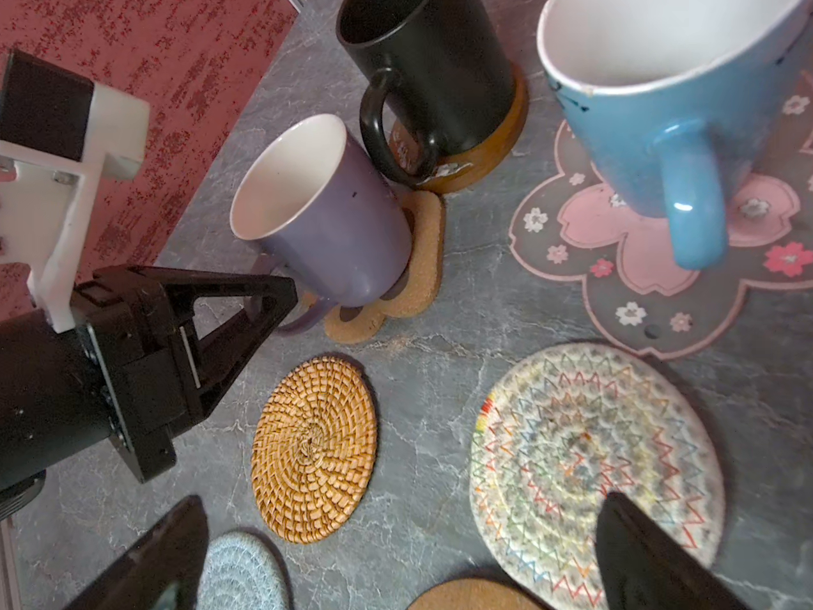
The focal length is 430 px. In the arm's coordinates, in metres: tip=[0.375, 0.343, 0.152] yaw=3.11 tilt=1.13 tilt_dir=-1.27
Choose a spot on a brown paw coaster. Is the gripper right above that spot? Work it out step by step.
Brown paw coaster: pixel (397, 296)
Going straight down, the gripper lands at: (559, 541)
Error right in the image ≈ -0.076 m
Error up in the image ≈ 0.135 m
Image right, in the arm's axes = (cos(yaw), sin(yaw)) = (cos(3.11), sin(3.11)) = (-1.000, 0.032)
Image up, in the arm's axes = (-sin(yaw), cos(yaw)) = (-0.032, -1.000)
Move = error right × image right + error up × image up = -0.076 × (-1.000, 0.032) + 0.135 × (-0.032, -1.000) = (0.072, -0.137) m
New position = tip + move = (0.375, 0.343) + (0.072, -0.137) = (0.447, 0.206) m
Length of the move = √(0.072² + (-0.137)²) = 0.155 m
Lined up (within 0.02 m)? 0.155 ≥ 0.02, so no
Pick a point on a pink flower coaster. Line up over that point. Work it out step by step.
Pink flower coaster: pixel (785, 237)
Going straight down, the gripper lands at: (559, 541)
Error right in the image ≈ 0.118 m
Error up in the image ≈ 0.103 m
Image right, in the arm's axes = (cos(yaw), sin(yaw)) = (cos(3.11), sin(3.11)) = (-1.000, 0.032)
Image up, in the arm's axes = (-sin(yaw), cos(yaw)) = (-0.032, -1.000)
Move = error right × image right + error up × image up = 0.118 × (-1.000, 0.032) + 0.103 × (-0.032, -1.000) = (-0.121, -0.099) m
New position = tip + move = (0.375, 0.343) + (-0.121, -0.099) = (0.254, 0.244) m
Length of the move = √((-0.121)² + (-0.099)²) = 0.156 m
Already lined up (within 0.02 m)? 0.156 ≥ 0.02, so no
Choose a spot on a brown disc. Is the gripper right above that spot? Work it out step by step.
Brown disc: pixel (499, 136)
Going straight down, the gripper lands at: (559, 541)
Error right in the image ≈ 0.010 m (as if seen from straight overhead; perspective puts the point's pixel left of the landing spot)
Error up in the image ≈ 0.217 m
Image right, in the arm's axes = (cos(yaw), sin(yaw)) = (cos(3.11), sin(3.11)) = (-1.000, 0.032)
Image up, in the arm's axes = (-sin(yaw), cos(yaw)) = (-0.032, -1.000)
Move = error right × image right + error up × image up = 0.010 × (-1.000, 0.032) + 0.217 × (-0.032, -1.000) = (-0.017, -0.217) m
New position = tip + move = (0.375, 0.343) + (-0.017, -0.217) = (0.358, 0.126) m
Length of the move = √((-0.017)² + (-0.217)²) = 0.218 m
Lined up (within 0.02 m)? 0.218 ≥ 0.02, so no
